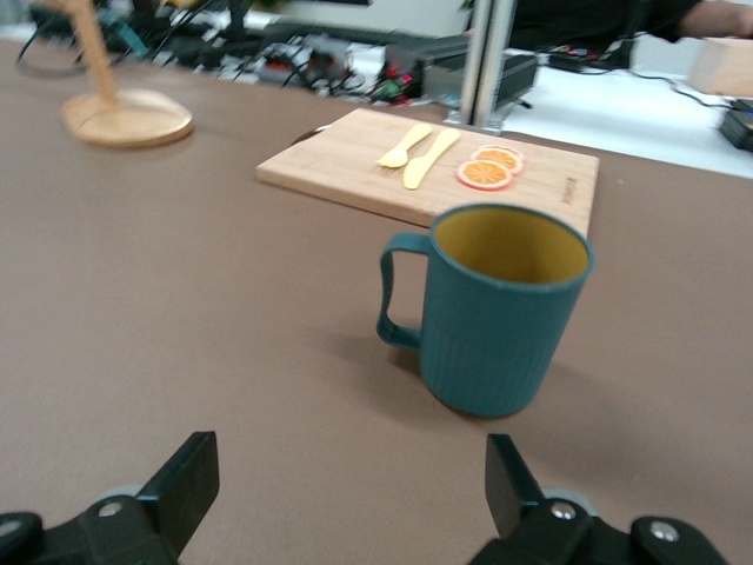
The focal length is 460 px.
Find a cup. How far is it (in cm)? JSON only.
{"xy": [511, 267], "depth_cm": 27.6}
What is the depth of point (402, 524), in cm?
21.2
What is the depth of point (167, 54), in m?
0.913
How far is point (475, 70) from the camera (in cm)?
60.4
